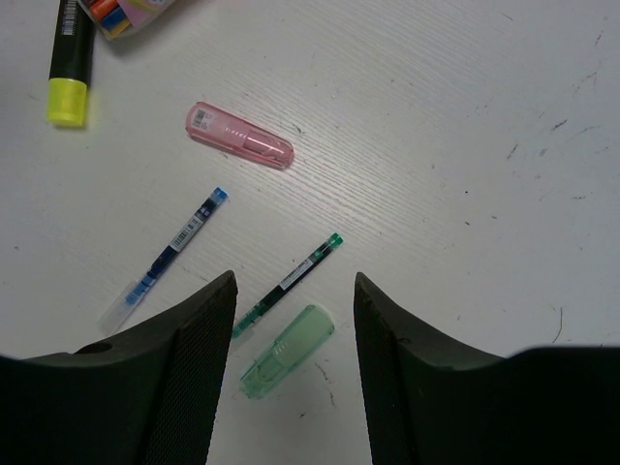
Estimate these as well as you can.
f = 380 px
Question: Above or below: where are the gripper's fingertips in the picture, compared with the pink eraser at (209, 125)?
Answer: below

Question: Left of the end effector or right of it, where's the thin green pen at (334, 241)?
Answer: right

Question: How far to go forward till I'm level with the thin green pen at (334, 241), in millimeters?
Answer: 101

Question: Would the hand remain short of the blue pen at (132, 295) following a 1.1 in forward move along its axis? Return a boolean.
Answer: true

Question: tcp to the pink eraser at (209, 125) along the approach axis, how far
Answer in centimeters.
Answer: 16.6

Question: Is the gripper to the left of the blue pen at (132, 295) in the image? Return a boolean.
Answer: false

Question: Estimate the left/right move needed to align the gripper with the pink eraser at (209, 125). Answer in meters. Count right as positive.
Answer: -0.071

